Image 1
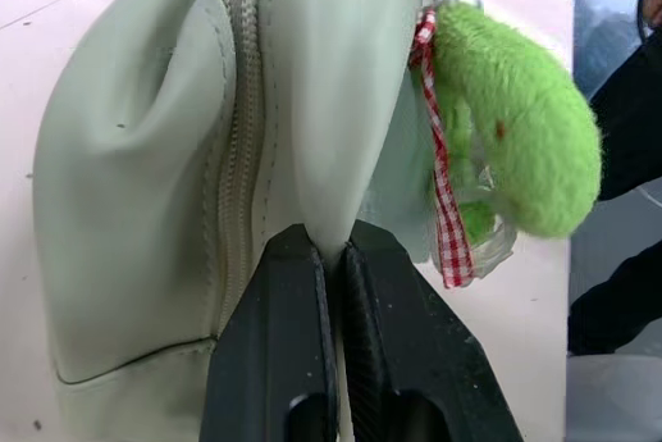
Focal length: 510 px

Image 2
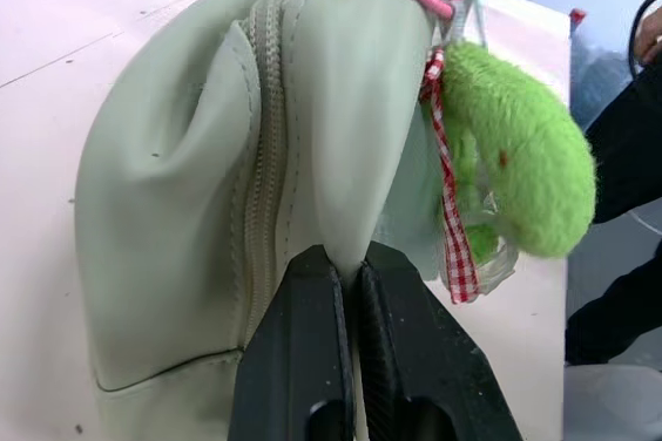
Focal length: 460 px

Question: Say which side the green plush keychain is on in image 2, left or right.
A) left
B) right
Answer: B

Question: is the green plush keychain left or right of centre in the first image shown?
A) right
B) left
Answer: A

